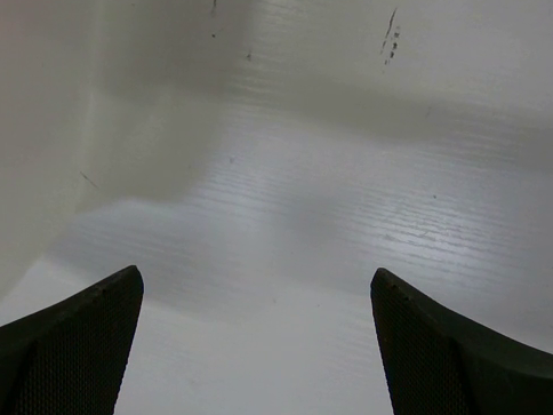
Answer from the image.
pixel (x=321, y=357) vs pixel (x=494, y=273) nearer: Pixel (x=494, y=273).
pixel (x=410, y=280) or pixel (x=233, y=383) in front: Pixel (x=410, y=280).
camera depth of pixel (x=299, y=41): 0.181 m.
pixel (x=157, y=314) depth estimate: 0.259 m.
